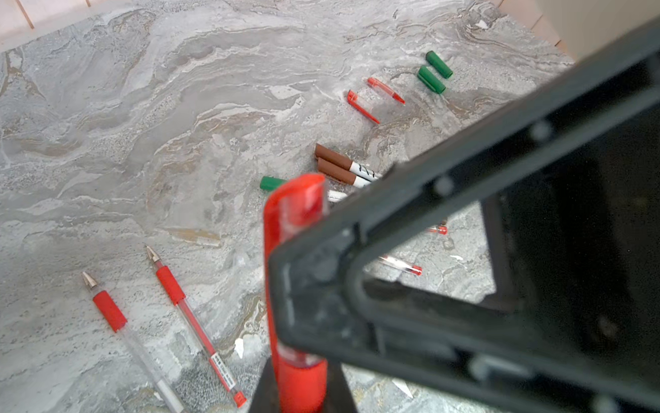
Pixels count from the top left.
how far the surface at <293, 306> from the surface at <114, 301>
10.1 inches.
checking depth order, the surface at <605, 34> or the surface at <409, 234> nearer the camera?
The surface at <409, 234>.
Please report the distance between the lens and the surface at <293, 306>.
2.5 inches.
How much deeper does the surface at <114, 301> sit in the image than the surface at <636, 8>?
6.9 inches.
